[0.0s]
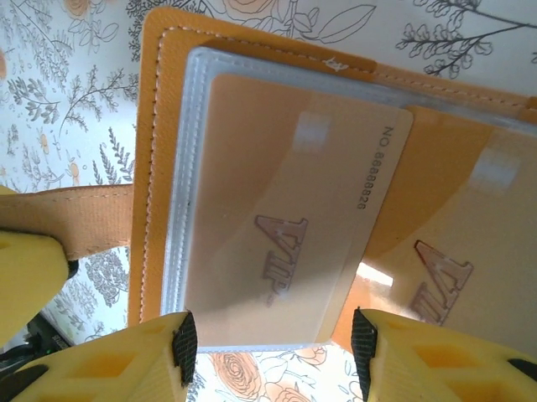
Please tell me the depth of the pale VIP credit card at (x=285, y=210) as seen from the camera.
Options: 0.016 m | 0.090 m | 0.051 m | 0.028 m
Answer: 0.090 m
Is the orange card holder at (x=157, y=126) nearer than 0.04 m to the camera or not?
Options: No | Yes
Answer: No
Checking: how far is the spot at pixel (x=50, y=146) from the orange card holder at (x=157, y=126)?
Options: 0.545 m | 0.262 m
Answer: 0.262 m
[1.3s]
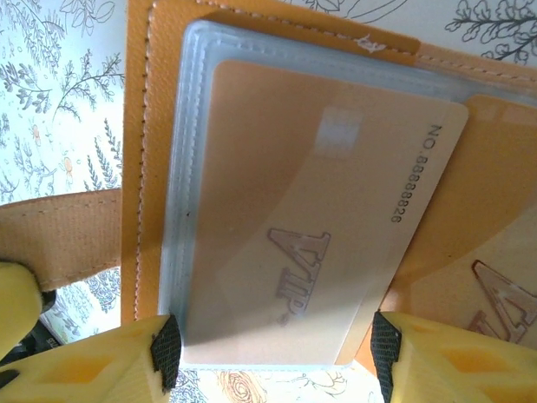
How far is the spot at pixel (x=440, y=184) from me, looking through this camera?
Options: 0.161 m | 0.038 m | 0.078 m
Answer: 0.078 m
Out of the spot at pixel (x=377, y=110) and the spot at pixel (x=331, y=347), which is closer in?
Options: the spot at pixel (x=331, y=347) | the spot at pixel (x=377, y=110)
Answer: the spot at pixel (x=377, y=110)
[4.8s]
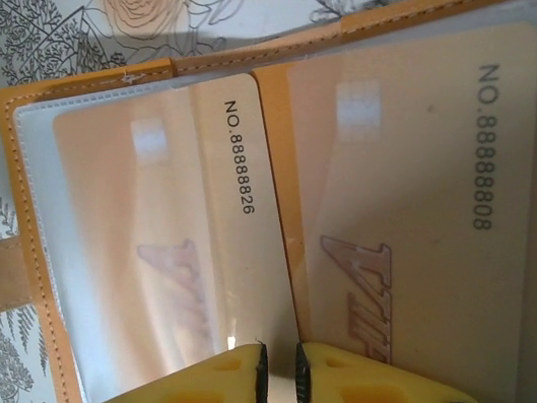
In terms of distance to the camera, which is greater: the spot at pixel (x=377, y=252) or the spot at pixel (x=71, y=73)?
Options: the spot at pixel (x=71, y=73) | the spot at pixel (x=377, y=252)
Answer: the spot at pixel (x=71, y=73)
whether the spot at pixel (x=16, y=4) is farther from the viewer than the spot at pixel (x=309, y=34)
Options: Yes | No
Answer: Yes
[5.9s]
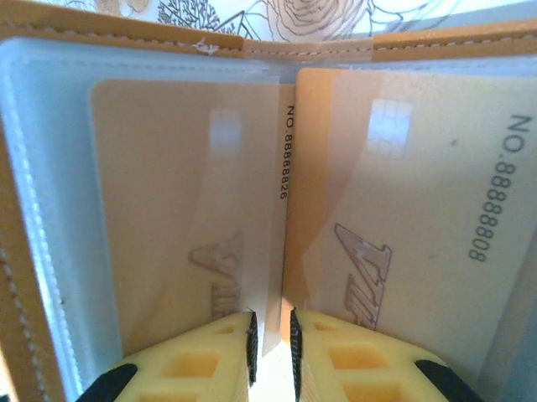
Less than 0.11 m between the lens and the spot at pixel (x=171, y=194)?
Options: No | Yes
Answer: Yes
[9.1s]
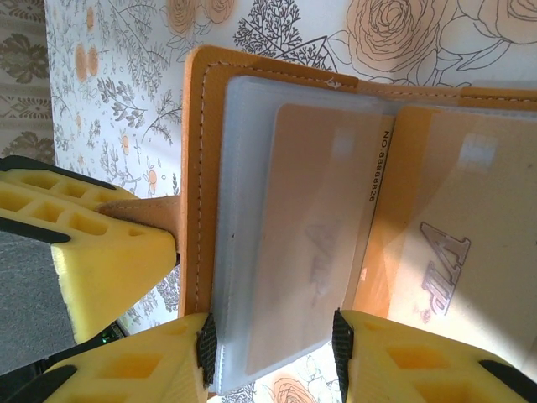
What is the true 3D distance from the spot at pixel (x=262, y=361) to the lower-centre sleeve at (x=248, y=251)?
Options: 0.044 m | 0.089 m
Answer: 0.044 m
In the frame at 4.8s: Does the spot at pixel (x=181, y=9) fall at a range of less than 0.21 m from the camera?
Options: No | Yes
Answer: Yes
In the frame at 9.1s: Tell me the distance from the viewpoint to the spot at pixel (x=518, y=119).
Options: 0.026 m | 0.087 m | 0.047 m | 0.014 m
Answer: 0.087 m
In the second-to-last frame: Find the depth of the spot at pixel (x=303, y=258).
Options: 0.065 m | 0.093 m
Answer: 0.093 m
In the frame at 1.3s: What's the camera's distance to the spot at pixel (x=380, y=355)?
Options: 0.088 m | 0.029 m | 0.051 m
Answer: 0.088 m
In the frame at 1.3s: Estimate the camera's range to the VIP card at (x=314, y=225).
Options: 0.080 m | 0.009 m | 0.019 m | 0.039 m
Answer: 0.080 m
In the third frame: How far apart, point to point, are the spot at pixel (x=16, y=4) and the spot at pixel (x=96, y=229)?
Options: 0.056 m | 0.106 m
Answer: 0.106 m
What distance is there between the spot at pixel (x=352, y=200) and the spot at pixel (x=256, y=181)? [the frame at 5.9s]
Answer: 0.024 m
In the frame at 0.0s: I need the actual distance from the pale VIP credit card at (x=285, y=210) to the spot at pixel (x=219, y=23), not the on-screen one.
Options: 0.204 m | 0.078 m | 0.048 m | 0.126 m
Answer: 0.048 m
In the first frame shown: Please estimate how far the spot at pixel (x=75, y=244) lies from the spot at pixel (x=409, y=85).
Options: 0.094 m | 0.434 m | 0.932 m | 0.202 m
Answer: 0.094 m
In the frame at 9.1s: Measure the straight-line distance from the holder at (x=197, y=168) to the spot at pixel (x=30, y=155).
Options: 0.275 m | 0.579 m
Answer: 0.579 m
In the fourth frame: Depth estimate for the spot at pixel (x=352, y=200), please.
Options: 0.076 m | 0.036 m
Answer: 0.076 m
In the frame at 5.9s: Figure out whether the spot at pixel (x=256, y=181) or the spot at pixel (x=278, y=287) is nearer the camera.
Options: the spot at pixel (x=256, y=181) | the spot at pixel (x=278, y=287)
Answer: the spot at pixel (x=256, y=181)
